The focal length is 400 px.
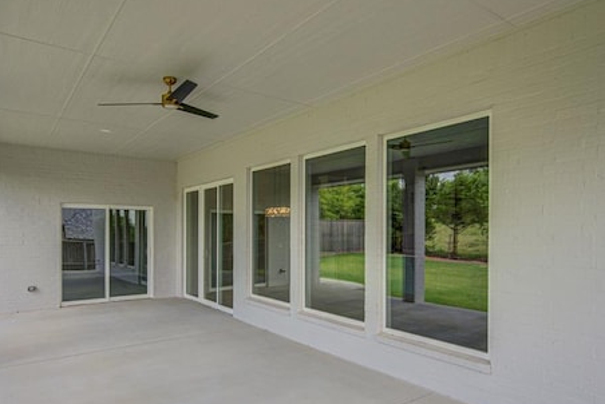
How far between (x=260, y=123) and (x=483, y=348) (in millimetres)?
4055

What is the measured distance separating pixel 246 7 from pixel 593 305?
10.5 ft

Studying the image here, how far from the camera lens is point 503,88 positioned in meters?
3.43

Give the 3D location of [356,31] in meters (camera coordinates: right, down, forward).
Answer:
(0.42, -1.35, 3.33)

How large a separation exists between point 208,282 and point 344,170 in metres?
4.11

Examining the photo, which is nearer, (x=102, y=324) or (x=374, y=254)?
(x=374, y=254)

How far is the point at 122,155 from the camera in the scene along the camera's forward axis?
8007 millimetres

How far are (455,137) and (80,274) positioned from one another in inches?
283

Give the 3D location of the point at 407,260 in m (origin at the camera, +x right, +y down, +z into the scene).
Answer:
(1.14, 0.65, 4.40)

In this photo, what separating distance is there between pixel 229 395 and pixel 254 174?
3745 millimetres

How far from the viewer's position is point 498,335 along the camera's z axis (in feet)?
10.8

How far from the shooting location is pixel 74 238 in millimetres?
7494

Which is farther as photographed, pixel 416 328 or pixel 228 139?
pixel 228 139

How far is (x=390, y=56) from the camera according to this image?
12.4 ft

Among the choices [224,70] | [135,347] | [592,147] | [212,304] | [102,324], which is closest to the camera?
[592,147]

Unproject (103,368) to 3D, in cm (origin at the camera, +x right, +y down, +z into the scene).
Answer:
(-212, 177, 396)

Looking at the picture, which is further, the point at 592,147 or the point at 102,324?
the point at 102,324

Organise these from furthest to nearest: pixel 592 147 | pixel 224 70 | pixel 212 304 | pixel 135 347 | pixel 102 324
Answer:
pixel 212 304 → pixel 102 324 → pixel 135 347 → pixel 224 70 → pixel 592 147

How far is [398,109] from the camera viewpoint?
4204 mm

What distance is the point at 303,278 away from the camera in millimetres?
5300

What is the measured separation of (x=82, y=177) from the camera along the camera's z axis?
759cm

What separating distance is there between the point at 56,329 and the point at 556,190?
6.33 m

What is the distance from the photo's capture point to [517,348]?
125 inches
